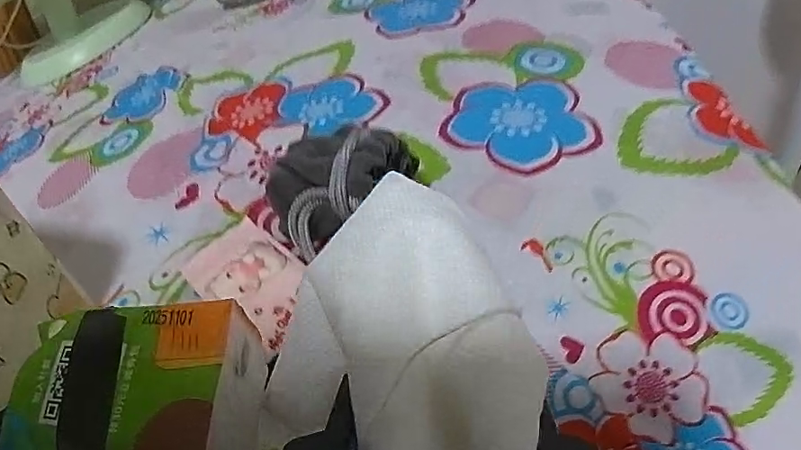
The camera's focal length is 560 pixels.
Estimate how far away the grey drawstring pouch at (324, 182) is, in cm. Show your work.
Real size ≈ 5.9 cm
Edge pixels: (277, 220), (390, 131)
Size in pixels = √((390 − 277)² + (220 − 131)²) = 144 px
Depth = focal length × real size / size in pixels = 560 × 5.9 / 144 = 22.9 cm
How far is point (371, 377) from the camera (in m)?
0.103
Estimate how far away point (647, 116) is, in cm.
27.1
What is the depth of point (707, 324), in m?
0.182
